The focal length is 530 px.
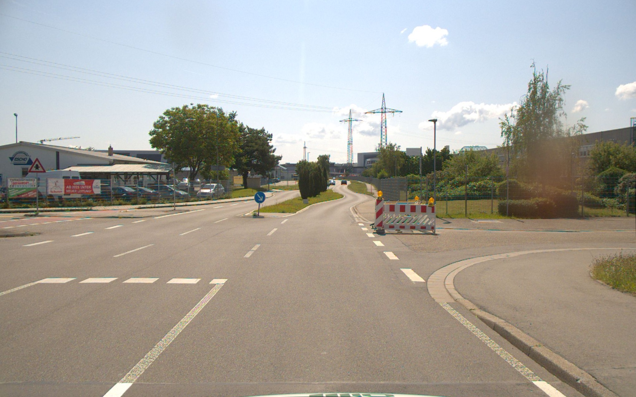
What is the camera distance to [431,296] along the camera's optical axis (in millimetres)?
7990

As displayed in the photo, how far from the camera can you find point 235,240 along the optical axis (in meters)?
16.4

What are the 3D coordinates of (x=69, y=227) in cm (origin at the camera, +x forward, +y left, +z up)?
(2101, 996, -122)

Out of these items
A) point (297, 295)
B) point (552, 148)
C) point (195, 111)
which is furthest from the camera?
point (195, 111)

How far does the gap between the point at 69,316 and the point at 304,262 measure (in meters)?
5.80

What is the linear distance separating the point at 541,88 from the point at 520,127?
8.06 ft

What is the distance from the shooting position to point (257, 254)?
1285 centimetres

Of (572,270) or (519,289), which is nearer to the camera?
(519,289)

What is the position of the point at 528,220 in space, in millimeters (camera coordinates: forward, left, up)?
(24878, -9534, -1133)

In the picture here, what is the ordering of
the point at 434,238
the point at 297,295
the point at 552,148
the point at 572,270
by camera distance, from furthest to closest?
the point at 552,148 → the point at 434,238 → the point at 572,270 → the point at 297,295

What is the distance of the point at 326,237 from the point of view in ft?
57.4

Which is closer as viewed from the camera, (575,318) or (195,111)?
(575,318)

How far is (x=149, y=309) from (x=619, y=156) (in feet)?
126

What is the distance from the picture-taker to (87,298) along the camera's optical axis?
7604mm

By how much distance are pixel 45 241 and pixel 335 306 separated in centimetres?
1240

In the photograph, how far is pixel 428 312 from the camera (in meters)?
6.93

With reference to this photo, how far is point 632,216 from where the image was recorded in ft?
90.7

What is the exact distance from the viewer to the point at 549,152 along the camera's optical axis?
1262 inches

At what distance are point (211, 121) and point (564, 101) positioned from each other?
43.9 meters

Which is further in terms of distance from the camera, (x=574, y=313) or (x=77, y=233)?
(x=77, y=233)

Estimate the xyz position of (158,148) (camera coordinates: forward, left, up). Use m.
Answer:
(71.75, 22.16, 5.98)

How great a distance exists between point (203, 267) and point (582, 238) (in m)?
13.3

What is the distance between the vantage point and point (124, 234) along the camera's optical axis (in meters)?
18.4
